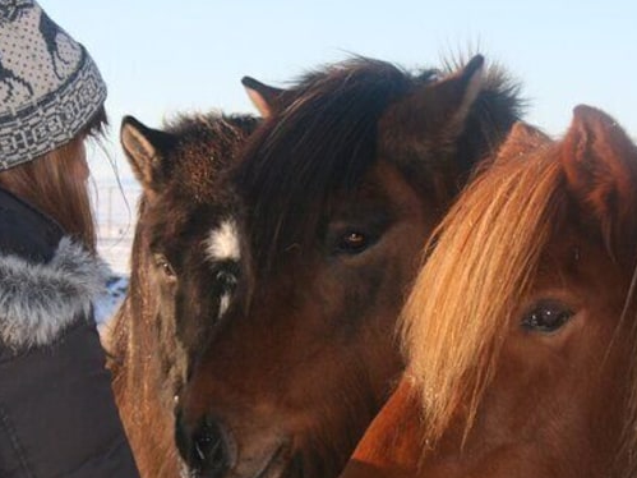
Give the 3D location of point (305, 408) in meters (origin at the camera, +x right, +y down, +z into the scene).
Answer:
(-0.04, 0.51, 3.22)

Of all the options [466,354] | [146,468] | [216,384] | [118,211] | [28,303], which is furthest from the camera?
[118,211]

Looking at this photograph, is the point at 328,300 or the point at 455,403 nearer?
the point at 455,403

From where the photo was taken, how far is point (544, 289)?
2.58m

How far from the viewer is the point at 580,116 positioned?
2.60m

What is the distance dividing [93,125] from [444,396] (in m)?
1.11

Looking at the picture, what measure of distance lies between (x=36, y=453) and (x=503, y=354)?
3.63 ft

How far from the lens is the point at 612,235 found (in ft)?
8.60

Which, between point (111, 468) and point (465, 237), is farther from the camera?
point (465, 237)

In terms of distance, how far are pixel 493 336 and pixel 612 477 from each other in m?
0.45

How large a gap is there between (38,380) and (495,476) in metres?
1.10

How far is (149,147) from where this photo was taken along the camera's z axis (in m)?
4.21

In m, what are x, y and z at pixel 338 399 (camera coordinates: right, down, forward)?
(0.06, 0.49, 3.28)

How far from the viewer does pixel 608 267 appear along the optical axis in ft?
8.56

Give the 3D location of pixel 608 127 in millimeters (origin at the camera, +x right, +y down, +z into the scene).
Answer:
(696, -268, 2597)

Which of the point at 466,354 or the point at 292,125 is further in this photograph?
the point at 292,125

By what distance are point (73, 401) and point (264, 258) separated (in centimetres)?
124

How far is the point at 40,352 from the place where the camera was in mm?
2133

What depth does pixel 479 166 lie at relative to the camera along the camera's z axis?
3073 mm

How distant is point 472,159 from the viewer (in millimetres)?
3553

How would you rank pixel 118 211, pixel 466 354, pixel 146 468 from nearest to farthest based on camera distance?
pixel 466 354 < pixel 146 468 < pixel 118 211

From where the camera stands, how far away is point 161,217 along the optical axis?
4.02m

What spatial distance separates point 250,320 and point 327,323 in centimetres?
24
